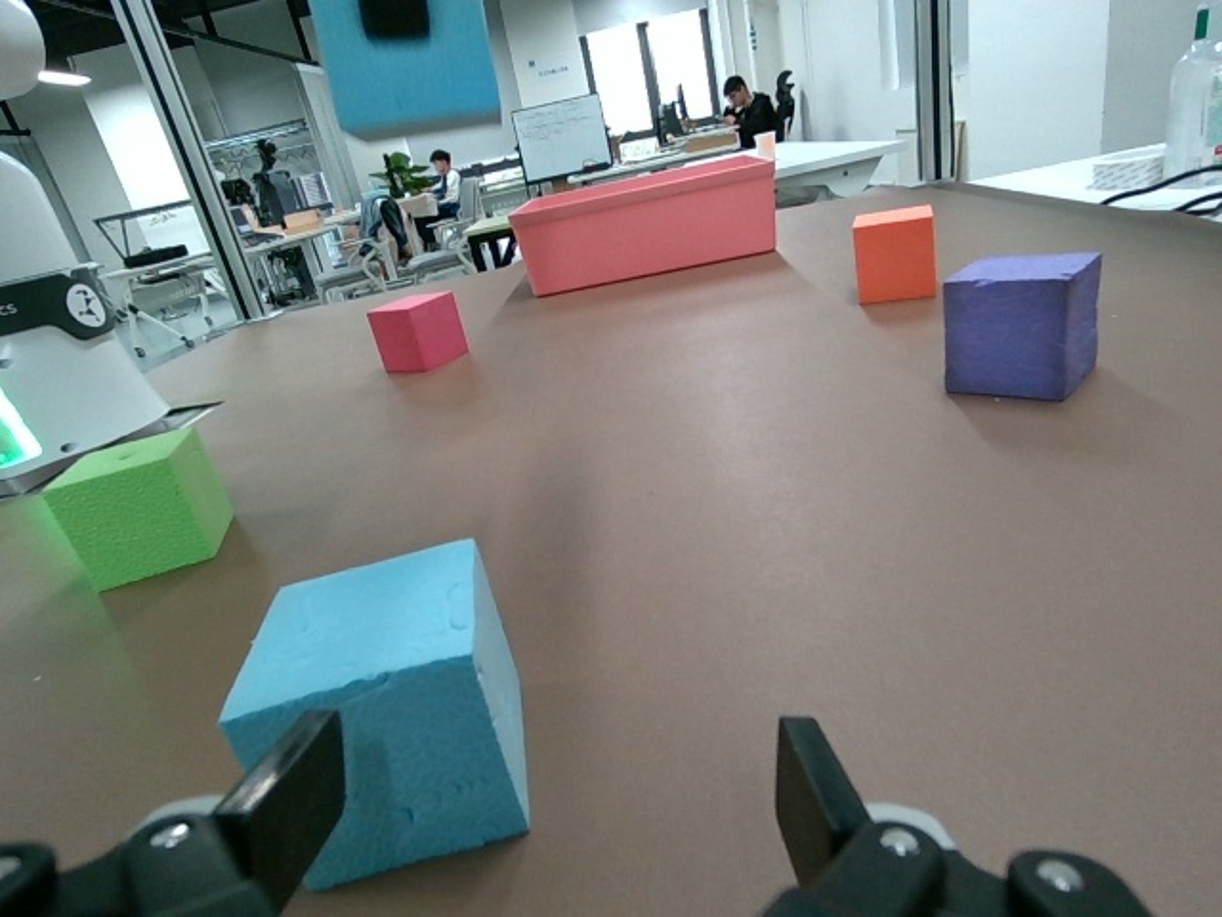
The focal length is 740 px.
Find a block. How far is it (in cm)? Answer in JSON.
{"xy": [396, 644], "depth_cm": 18.0}
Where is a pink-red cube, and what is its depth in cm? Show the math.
Location: (417, 329)
Endpoints: (378, 345), (459, 320)
Size in pixels = √((459 - 378)² + (345 - 320)²) = 85 px
Actual size ≈ 7.9 cm
Distance = focal length × actual size / size in pixels = 740 × 7.9 / 85 = 68.8 cm
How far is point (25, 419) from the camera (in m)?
0.59
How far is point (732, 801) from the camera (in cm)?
19.1
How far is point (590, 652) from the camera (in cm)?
25.9
